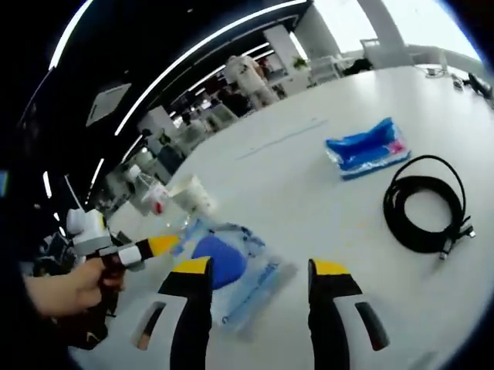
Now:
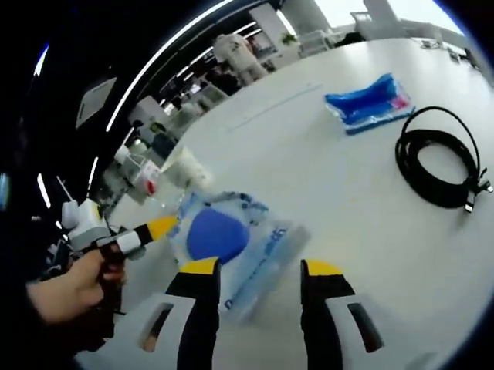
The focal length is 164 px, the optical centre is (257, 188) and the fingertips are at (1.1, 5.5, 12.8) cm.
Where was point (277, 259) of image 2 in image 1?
[268, 288]
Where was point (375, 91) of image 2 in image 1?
[374, 136]
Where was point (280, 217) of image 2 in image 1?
[274, 253]
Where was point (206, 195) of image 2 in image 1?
[210, 222]
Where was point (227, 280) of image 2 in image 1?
[224, 300]
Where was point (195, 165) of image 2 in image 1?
[202, 193]
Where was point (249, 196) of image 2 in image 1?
[249, 230]
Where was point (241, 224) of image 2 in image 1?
[241, 255]
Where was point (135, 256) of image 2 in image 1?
[135, 268]
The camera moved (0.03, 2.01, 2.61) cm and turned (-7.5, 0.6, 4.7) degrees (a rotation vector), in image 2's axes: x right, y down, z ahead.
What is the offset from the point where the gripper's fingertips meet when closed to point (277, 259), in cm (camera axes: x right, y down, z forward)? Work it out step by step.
In image 1: (268, 288)
Lens distortion: too large to triangulate
Depth ~ 13.1 cm
Right of the camera ~ 1.7 cm
Down from the camera ~ 6.0 cm
From the fingertips = (right, down, depth) - fingertips = (1.7, 6.0, 13.1) - (1.1, 5.5, 12.8) = (0.6, 0.5, 0.3) cm
Between the fingers? yes
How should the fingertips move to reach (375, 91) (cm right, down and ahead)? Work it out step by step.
In image 1: (374, 136)
Lens distortion: too large to triangulate
Depth ~ 16.1 cm
Right of the camera ~ 17.5 cm
Down from the camera ~ -14.4 cm
From the fingertips = (right, down, depth) - fingertips = (17.5, -14.4, 16.1) - (1.1, 5.5, 12.8) = (16.4, -19.9, 3.3) cm
Between the fingers? no
